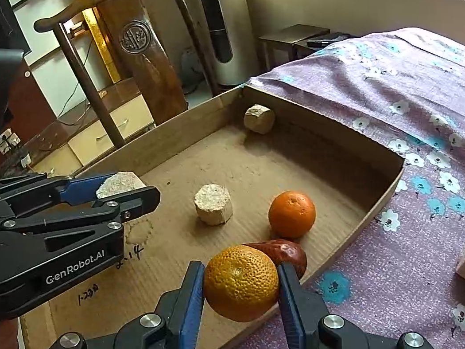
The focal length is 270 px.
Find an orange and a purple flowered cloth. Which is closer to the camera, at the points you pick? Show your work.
Orange: pixel (241, 281), depth: about 10.2 cm
Purple flowered cloth: pixel (413, 85), depth: about 31.6 cm
Depths: 10.2 < 31.6
Answer: orange
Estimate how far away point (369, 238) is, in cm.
19.0
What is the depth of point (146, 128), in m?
1.693
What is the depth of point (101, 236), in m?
0.113
